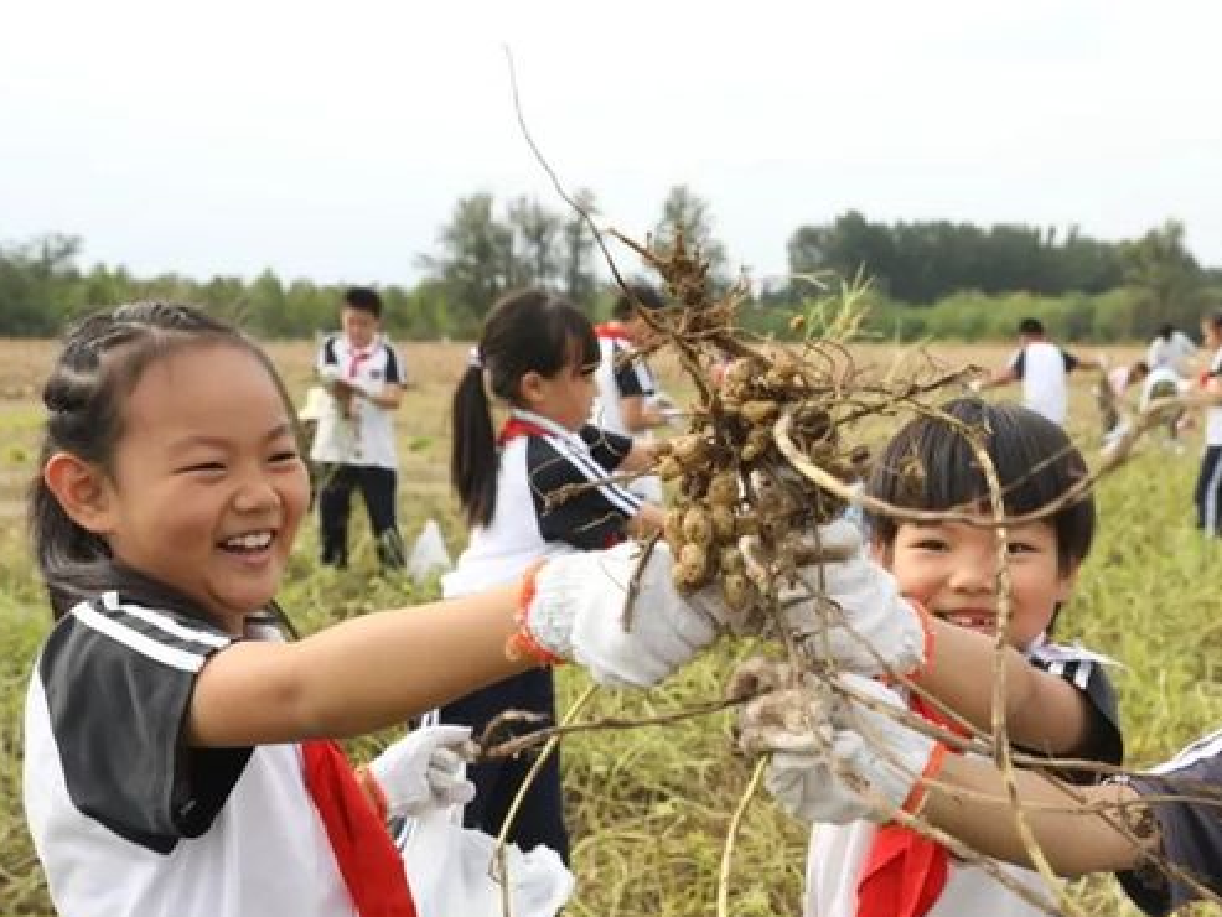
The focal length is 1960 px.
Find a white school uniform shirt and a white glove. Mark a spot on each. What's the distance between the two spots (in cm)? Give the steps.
White school uniform shirt: pixel (177, 858), depth ≈ 131.1 cm
White glove: pixel (836, 747), depth ≈ 114.0 cm
Gap across the image ≈ 45.1 cm
Depth gap = 131.1 - 114.0 = 17.1 cm
Total distance = √(gap across the image² + depth gap²) = √(45.1² + 17.1²) = 48.2 cm
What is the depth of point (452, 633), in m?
1.146
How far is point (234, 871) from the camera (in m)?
1.324
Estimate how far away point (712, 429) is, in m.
1.129
